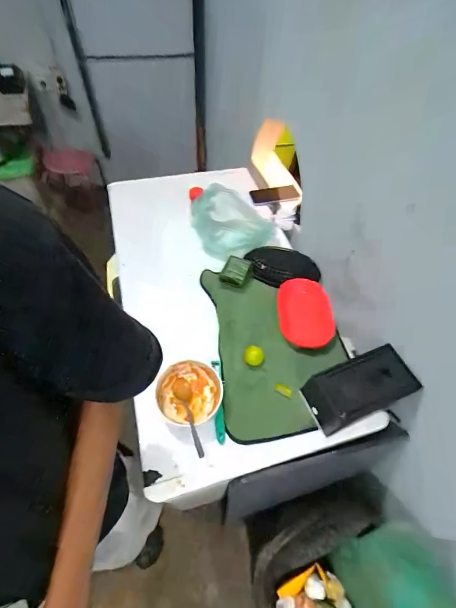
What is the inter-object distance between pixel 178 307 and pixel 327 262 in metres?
0.399

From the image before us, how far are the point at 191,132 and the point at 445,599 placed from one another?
53.53 inches

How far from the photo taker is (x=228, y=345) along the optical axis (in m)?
0.738

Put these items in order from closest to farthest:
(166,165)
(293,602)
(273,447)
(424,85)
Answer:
1. (424,85)
2. (273,447)
3. (293,602)
4. (166,165)

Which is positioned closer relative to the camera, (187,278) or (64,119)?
(187,278)

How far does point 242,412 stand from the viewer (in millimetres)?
694

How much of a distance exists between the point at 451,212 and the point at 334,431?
46.5 centimetres

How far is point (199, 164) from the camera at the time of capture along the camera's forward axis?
46.66 inches

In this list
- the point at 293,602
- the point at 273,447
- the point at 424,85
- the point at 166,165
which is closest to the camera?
the point at 424,85

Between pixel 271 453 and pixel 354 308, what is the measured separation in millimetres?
457

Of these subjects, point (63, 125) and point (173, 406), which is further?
point (63, 125)

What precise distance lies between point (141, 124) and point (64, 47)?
1.371 feet

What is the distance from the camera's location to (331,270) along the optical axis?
769 millimetres

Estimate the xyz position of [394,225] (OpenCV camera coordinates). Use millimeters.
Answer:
(318, -151, 581)

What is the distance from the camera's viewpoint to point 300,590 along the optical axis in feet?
2.318

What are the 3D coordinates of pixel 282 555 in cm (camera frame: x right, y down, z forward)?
(13.1, 59.7, 72.3)

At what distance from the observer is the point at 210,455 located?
0.586m

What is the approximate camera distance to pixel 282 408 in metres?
0.666

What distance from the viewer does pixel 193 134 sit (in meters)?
1.080

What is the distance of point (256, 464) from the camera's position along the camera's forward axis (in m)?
0.594

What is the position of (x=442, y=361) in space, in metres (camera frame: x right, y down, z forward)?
(0.636, 0.172, 0.903)

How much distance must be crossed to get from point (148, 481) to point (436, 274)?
2.476 feet

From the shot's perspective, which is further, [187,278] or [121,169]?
[121,169]
